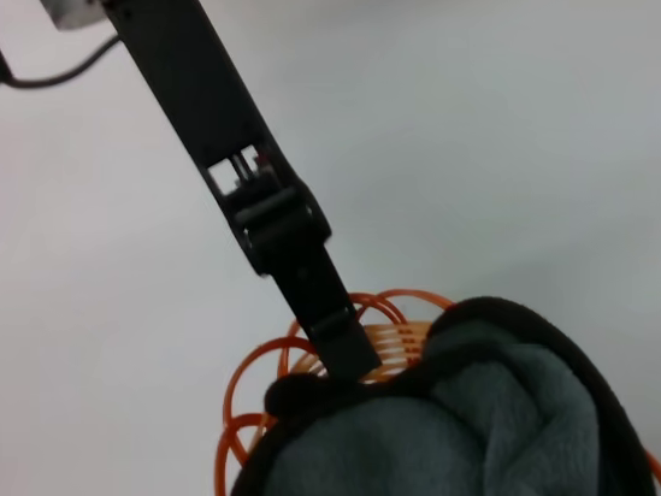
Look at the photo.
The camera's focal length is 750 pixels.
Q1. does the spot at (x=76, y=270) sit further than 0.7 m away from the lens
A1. no

